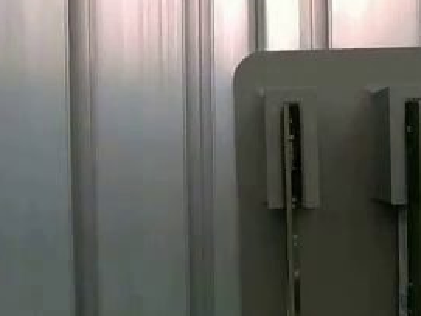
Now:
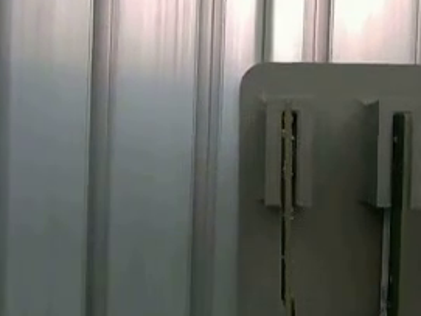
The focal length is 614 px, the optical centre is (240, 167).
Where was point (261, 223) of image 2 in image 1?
[265, 227]
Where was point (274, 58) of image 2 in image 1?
[269, 47]
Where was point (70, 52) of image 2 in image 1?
[45, 51]
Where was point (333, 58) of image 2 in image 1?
[333, 44]
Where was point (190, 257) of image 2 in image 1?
[187, 269]
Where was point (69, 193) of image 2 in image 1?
[51, 206]
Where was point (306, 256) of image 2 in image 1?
[315, 262]
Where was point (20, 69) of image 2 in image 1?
out of view
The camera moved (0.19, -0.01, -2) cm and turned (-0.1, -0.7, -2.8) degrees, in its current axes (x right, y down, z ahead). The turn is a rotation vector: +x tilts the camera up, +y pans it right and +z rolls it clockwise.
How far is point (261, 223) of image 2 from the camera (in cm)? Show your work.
In image 1: (265, 227)
Lens distortion: small
With the camera's turn undone = (265, 227) rotated by (0.1, 0.7, 2.8) degrees = (270, 227)
Shift in x = 270 - 261 = 9 px, too small to triangulate
Estimated depth ≈ 22.3 cm
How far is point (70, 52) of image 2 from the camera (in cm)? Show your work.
In image 1: (45, 51)
Lens distortion: small
With the camera's turn undone = (45, 51) rotated by (0.1, 0.7, 2.8) degrees = (59, 41)
Shift in x = 59 - 70 = -11 px
Pixels from centre = 59 - 240 = -181 px
Depth = (focal length × move right - pixels from centre × move ahead) / shift = (614 × 0.19 - (-181) × (-2)) / (-11) = (116.66 - 362) / (-11) = -245.34 / (-11) = 22.3 cm
